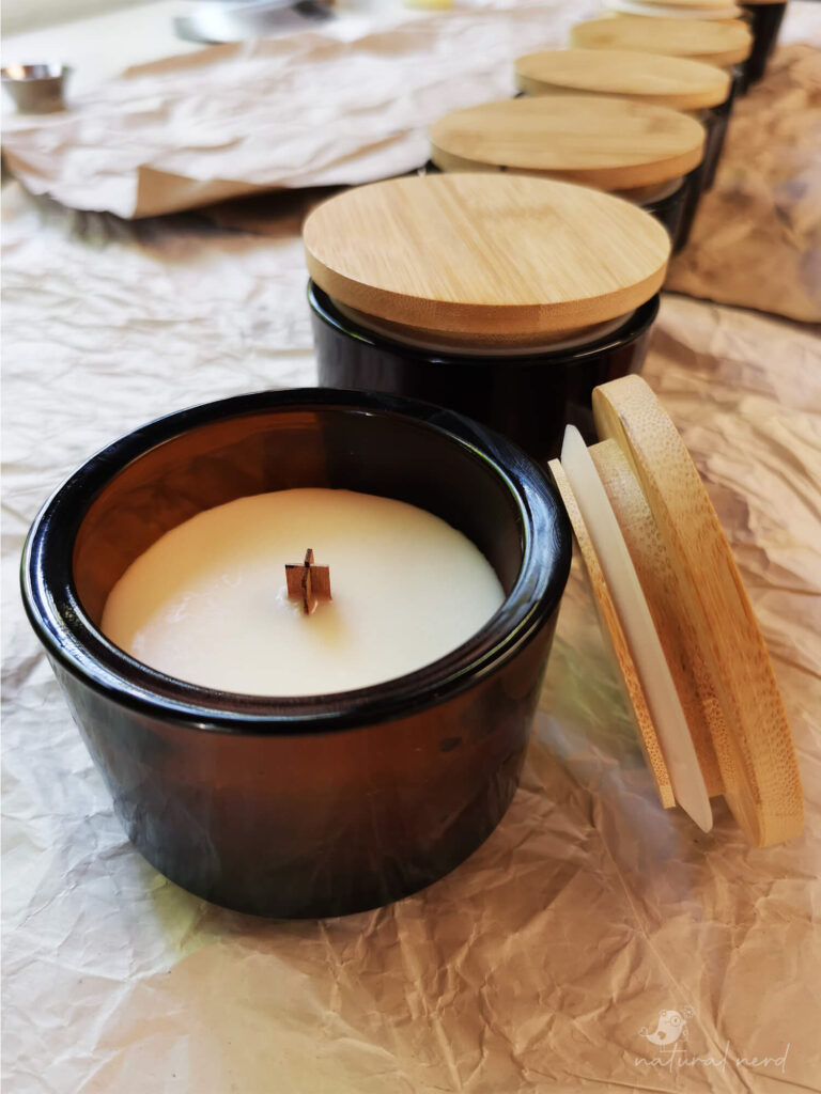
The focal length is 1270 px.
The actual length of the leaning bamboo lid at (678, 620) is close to 0.093 m.
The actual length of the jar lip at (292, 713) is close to 0.099 m.
